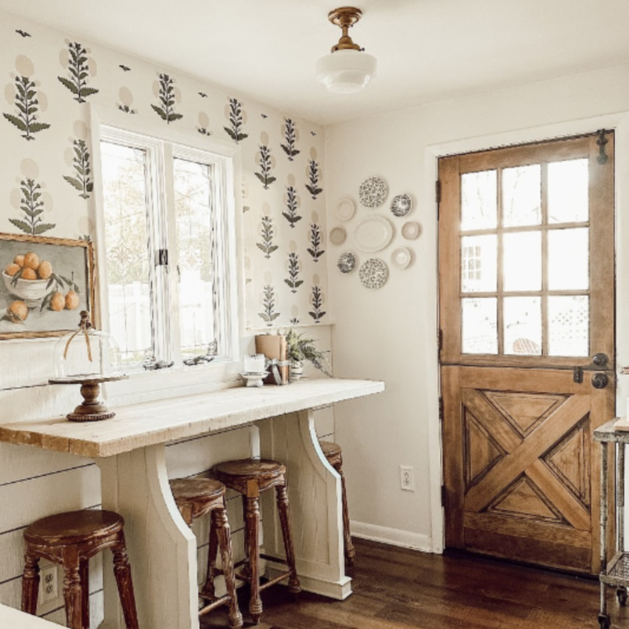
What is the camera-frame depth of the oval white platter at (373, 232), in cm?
388.5
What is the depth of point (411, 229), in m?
3.75
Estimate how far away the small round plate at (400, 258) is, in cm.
379.1
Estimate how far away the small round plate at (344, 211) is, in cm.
399.2
